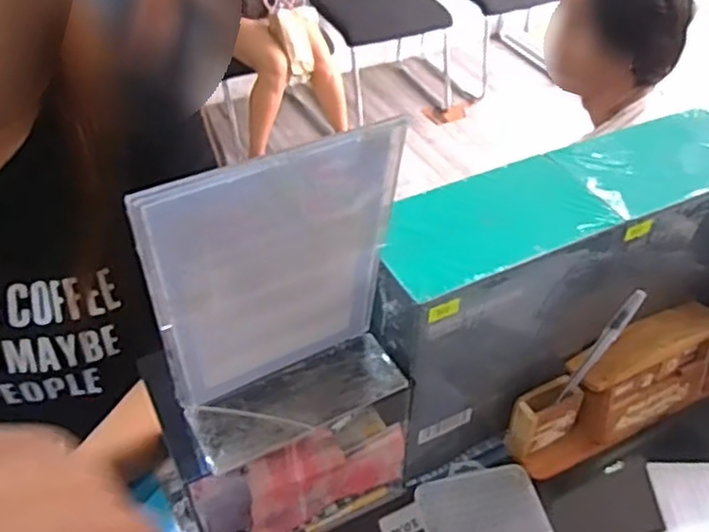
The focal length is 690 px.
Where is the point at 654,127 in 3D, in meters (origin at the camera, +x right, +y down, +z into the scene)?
(0.237, -0.110, 0.537)

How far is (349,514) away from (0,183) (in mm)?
389

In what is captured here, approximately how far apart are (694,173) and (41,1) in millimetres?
527

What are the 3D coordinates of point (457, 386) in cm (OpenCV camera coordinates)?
(7.2, 8.5, 47.9)

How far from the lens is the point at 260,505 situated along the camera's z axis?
438 millimetres

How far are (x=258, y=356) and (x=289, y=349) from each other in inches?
0.82

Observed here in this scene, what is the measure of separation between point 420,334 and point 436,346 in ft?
0.05

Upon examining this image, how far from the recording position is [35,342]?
0.61 meters

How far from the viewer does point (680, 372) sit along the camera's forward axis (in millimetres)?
548

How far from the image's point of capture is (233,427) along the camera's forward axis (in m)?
0.40

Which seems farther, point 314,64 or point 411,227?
point 314,64

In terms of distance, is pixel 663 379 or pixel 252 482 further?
pixel 663 379

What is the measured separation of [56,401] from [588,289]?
48.9 cm

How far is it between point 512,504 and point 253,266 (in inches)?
11.95

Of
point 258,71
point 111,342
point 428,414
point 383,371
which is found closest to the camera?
point 383,371

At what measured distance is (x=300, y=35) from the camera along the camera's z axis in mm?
2378

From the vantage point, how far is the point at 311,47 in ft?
7.95

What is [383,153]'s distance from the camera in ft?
1.06

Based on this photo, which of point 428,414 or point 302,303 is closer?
point 302,303

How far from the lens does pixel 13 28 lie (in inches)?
21.94

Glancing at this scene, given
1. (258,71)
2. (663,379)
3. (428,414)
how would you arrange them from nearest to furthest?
(428,414)
(663,379)
(258,71)

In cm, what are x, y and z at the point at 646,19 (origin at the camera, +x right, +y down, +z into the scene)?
(45.1, -38.1, 105.5)

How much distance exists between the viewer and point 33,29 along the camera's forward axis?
1.875 feet
